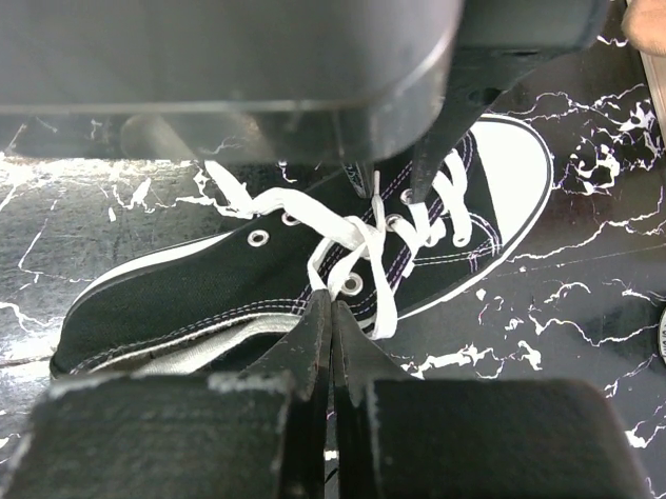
**Pixel (605, 365) is further than pixel (430, 399) by how much, in cm?**
about 24.1 cm

**How far back is pixel (625, 340) relative to pixel (65, 356), as seen by the camera, in cm?**
about 15.0 cm

**Checking: how far is pixel (8, 194) from my camera right now, in cm?**
about 17.8 cm

**From the camera, how far is pixel (232, 355), in cm?**
about 15.2 cm

